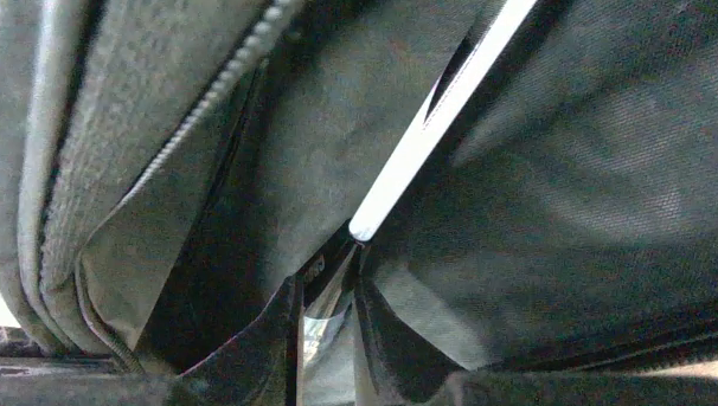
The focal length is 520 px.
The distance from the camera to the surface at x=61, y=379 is 33 millimetres.
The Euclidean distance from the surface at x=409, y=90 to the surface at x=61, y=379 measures 105 millimetres.
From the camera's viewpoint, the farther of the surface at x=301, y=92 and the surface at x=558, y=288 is the surface at x=301, y=92.
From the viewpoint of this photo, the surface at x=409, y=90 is 126 millimetres away.
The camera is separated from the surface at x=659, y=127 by 93 millimetres.
